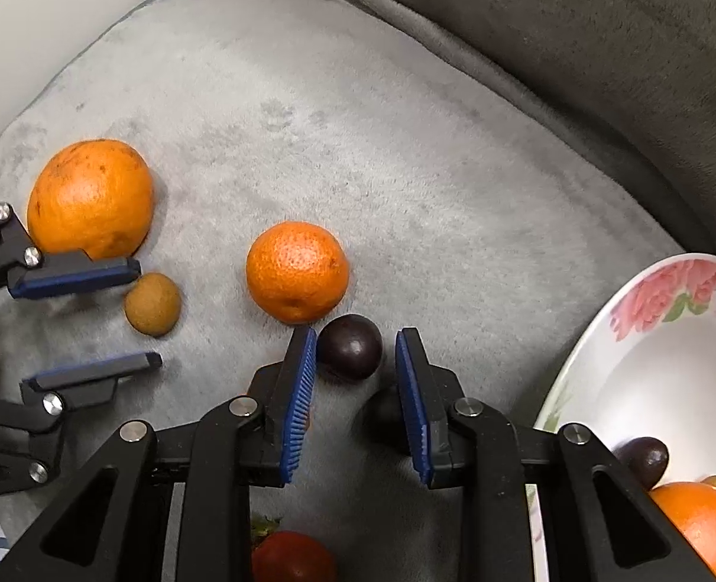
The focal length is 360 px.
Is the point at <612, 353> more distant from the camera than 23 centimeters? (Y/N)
N.
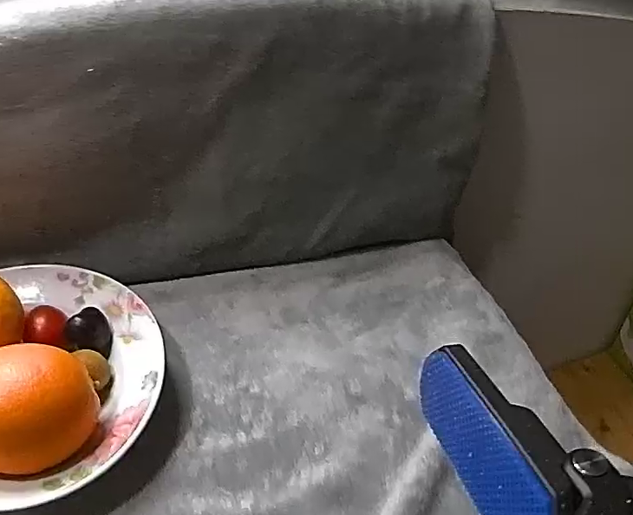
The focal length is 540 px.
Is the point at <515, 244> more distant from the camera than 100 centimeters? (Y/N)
N.
